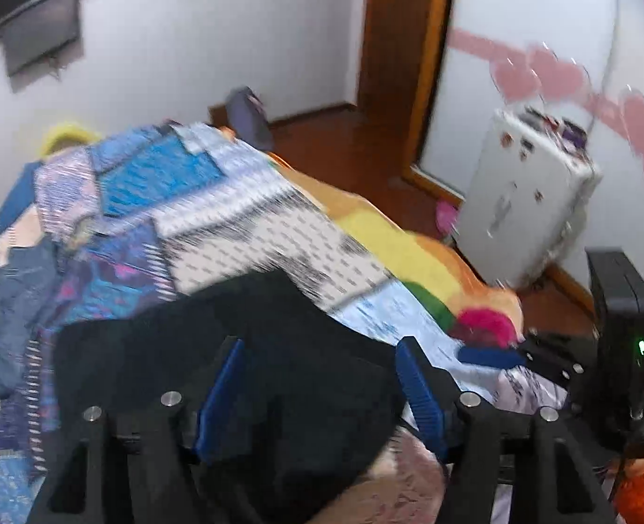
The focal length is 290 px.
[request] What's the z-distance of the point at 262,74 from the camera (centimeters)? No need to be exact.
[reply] About 154 cm
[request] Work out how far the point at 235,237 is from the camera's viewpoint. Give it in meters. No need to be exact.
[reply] About 0.38 m
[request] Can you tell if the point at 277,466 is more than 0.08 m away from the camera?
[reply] Yep
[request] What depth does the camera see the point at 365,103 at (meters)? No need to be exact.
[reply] About 2.07 m
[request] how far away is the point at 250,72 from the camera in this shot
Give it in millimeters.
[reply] About 1470 mm
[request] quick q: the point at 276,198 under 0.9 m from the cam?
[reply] Yep
